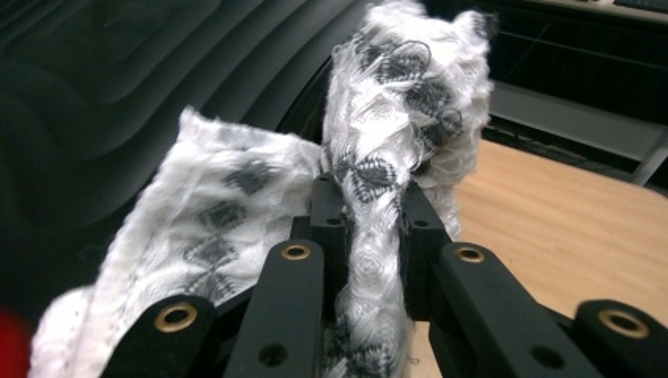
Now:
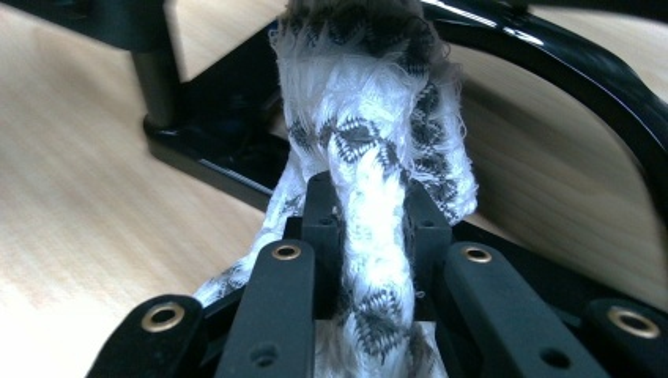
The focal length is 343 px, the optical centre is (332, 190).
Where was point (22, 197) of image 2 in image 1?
out of view
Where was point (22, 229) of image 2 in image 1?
out of view
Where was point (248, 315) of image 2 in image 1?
on the gripper
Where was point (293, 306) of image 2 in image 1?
on the gripper
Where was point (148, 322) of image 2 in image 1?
on the gripper
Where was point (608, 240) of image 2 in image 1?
hidden
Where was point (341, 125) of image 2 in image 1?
moved
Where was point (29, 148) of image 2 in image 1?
out of view
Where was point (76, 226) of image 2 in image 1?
out of view
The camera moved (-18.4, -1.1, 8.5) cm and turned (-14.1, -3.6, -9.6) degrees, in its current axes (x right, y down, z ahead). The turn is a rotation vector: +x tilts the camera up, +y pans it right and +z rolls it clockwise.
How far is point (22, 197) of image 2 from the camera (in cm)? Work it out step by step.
Match in image 1: out of view, so can't triangulate
Depth by eye ≈ 12.1 cm
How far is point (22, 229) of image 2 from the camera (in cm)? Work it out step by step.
Match in image 1: out of view, so can't triangulate
Depth by eye ≈ 11.4 cm
